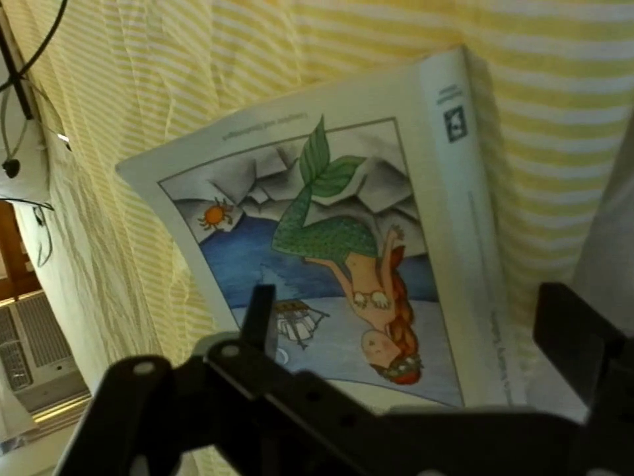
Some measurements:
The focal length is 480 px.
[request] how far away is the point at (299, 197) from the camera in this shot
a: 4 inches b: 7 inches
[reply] b
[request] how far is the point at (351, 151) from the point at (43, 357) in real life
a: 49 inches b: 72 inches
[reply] b
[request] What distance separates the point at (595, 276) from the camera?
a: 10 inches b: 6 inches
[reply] b
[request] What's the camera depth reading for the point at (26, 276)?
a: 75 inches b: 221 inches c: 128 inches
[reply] a
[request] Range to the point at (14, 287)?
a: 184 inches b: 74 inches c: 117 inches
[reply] b
